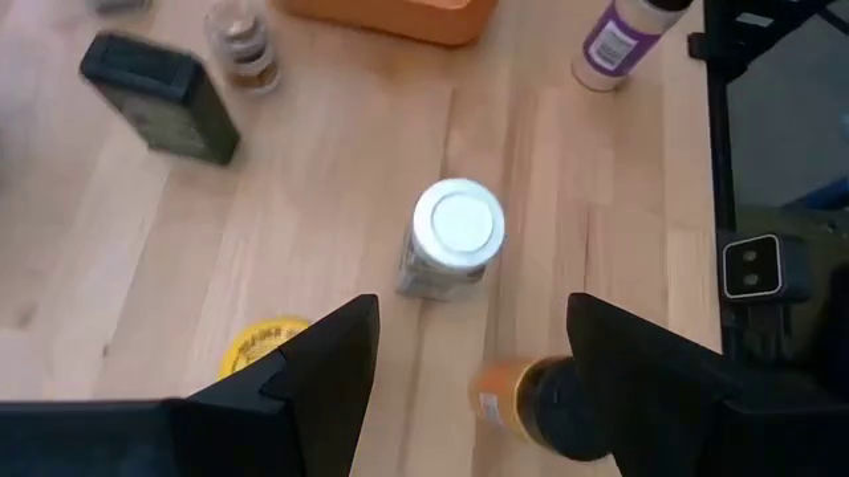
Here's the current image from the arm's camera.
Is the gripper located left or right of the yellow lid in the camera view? right
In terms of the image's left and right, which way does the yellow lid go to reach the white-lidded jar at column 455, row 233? right
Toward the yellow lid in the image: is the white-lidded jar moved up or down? down
